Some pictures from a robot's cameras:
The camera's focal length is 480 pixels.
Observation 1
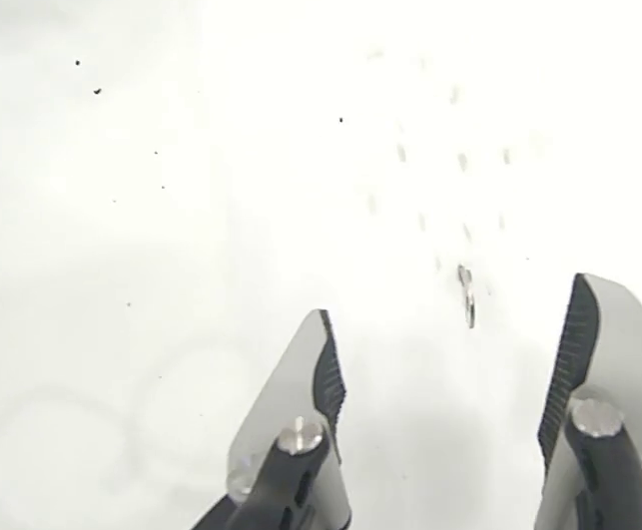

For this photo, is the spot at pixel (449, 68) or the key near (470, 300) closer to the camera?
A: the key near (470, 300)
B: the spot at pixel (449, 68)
A: the key near (470, 300)
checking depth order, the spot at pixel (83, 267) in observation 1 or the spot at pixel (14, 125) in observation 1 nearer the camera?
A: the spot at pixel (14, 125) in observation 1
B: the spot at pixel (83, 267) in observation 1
B: the spot at pixel (83, 267) in observation 1
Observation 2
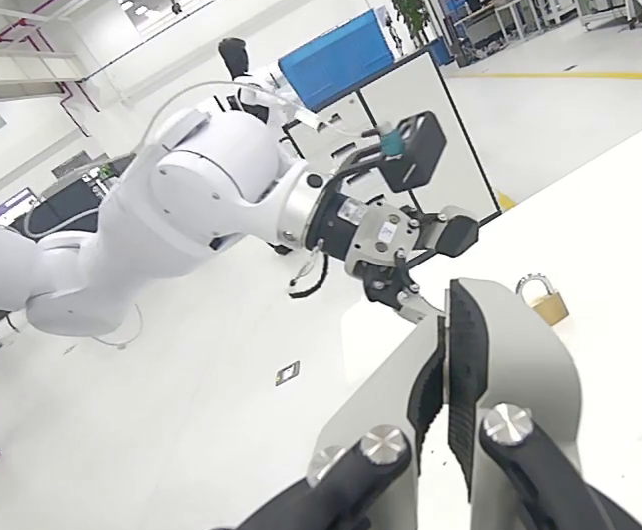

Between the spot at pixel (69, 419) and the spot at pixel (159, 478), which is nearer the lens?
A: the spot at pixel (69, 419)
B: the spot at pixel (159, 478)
B: the spot at pixel (159, 478)
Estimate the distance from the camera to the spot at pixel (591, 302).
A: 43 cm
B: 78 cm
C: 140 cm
A: 43 cm
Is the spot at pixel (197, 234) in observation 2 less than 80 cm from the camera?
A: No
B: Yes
B: Yes
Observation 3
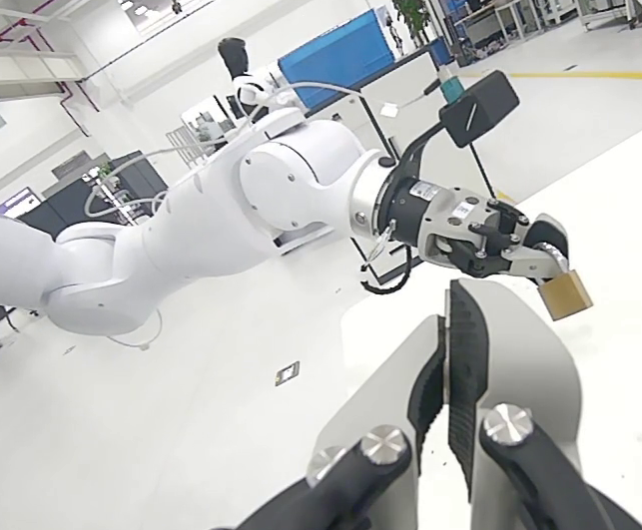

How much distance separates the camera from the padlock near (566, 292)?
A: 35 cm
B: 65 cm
A: 35 cm
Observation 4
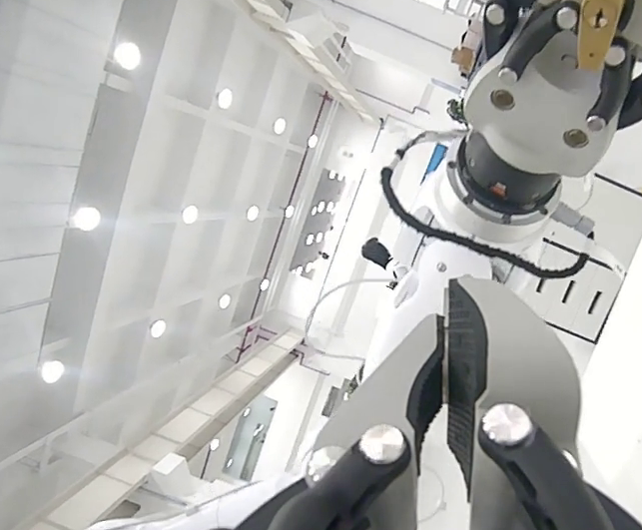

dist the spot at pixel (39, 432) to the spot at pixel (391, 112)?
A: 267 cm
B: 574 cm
B: 574 cm
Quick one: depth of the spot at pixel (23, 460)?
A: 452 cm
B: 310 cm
A: 452 cm
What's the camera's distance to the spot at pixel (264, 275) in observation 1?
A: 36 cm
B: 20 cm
B: 20 cm
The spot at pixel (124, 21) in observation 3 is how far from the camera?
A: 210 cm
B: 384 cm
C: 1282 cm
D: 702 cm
D: 702 cm
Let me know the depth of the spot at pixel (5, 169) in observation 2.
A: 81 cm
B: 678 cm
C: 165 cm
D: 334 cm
B: 678 cm
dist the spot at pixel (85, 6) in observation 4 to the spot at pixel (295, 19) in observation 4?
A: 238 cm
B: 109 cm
A: 238 cm
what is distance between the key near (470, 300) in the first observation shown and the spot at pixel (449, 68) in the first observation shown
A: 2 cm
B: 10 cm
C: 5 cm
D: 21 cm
B: 10 cm
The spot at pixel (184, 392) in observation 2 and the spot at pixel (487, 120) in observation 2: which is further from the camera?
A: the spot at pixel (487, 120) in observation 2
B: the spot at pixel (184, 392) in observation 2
A: the spot at pixel (487, 120) in observation 2
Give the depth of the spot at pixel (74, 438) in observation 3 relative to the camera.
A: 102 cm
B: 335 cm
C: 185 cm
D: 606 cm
B: 335 cm
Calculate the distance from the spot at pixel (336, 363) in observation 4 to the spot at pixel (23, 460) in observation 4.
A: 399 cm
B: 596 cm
A: 399 cm
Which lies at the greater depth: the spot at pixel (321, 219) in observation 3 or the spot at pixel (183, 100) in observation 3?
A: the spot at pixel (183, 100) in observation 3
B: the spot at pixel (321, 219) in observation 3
A: the spot at pixel (183, 100) in observation 3
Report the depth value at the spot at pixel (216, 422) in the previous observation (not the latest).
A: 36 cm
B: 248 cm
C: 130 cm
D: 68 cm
B: 248 cm
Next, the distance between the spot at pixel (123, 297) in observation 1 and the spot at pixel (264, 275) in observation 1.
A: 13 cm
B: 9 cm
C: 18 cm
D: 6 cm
D: 6 cm
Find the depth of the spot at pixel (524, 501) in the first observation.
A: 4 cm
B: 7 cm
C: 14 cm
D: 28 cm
C: 14 cm
